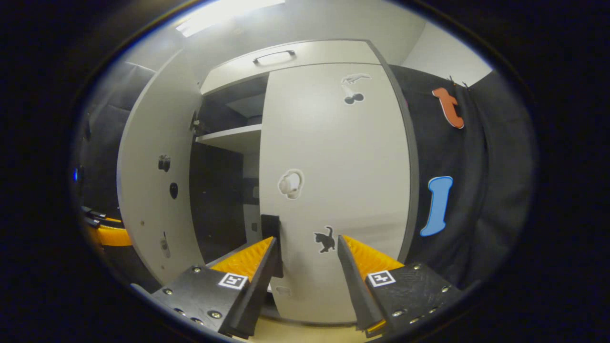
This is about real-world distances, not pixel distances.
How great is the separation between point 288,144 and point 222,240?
46.5cm

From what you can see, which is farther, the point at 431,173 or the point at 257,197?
the point at 257,197

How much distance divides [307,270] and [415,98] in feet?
2.473

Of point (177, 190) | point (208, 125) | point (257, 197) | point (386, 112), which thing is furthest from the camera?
point (257, 197)

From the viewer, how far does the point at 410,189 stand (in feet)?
0.611

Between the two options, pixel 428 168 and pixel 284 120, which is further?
pixel 428 168

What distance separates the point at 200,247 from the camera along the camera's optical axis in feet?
1.056

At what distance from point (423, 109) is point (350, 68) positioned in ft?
1.523

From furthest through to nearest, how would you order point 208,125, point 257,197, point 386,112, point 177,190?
1. point 257,197
2. point 208,125
3. point 177,190
4. point 386,112

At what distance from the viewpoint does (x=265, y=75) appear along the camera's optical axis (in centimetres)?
27.1

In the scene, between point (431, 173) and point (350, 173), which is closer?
point (350, 173)

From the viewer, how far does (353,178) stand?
0.675 ft

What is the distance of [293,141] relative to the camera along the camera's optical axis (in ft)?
0.744

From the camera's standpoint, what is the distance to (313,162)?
0.219m

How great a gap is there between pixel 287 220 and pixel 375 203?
0.442 ft

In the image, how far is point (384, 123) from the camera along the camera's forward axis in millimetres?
198

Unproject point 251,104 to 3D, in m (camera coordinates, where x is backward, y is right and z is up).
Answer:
(-0.422, -0.173, 0.258)

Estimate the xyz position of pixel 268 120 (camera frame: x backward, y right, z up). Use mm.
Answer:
(-238, -64, 105)

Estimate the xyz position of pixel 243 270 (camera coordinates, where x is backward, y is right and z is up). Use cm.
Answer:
(-7.9, -4.3, -7.4)

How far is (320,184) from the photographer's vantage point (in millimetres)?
215

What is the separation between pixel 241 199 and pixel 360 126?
0.554 meters

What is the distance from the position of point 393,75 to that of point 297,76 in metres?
0.187

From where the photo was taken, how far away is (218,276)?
6.1 centimetres
